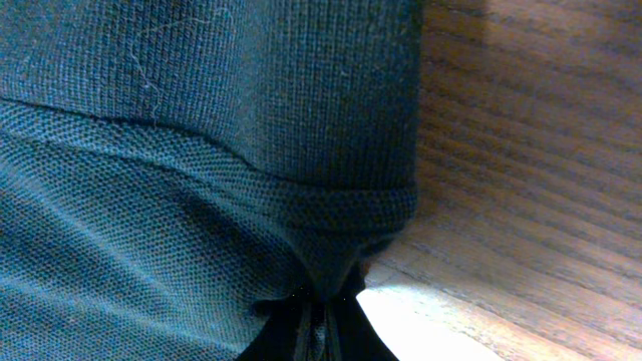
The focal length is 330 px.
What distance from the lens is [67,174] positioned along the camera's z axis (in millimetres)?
91

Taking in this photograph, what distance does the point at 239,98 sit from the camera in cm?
8.0

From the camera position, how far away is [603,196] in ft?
0.229

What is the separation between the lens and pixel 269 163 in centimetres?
7.9

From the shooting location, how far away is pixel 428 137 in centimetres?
7.7

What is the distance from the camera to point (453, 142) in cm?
7.5

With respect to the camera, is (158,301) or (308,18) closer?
(308,18)

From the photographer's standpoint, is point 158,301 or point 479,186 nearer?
point 479,186

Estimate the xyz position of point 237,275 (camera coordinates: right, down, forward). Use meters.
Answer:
(-0.022, 0.026, 0.088)

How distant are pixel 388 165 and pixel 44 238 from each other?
113 mm

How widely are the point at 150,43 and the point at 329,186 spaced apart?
5.7 centimetres

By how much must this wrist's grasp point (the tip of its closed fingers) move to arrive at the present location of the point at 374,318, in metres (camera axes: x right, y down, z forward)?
(0.018, 0.008, 0.006)

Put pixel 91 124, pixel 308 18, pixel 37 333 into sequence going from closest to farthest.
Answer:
pixel 308 18 → pixel 91 124 → pixel 37 333

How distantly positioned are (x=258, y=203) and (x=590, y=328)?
0.089 m

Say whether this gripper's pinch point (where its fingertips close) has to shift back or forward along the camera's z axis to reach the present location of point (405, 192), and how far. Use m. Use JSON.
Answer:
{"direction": "back", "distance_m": 0.017}

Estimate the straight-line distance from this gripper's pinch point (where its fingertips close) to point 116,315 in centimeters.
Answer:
7.4

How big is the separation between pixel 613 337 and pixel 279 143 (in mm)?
95

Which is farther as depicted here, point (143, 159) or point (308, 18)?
point (143, 159)

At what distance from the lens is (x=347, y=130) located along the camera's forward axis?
72 mm

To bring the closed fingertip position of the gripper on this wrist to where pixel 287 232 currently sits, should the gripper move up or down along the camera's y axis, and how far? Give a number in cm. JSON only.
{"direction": "up", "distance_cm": 2.2}

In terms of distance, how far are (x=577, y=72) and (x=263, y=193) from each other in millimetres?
71

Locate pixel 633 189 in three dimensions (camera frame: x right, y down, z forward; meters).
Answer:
(0.066, 0.002, 0.068)

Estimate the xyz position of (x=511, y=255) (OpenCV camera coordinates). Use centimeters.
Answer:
(4.8, 1.9, 8.0)

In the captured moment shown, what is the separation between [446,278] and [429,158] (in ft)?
0.112

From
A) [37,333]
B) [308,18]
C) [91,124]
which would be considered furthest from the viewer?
[37,333]

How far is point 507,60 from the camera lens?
67 mm

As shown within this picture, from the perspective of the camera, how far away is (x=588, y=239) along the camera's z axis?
0.074 meters
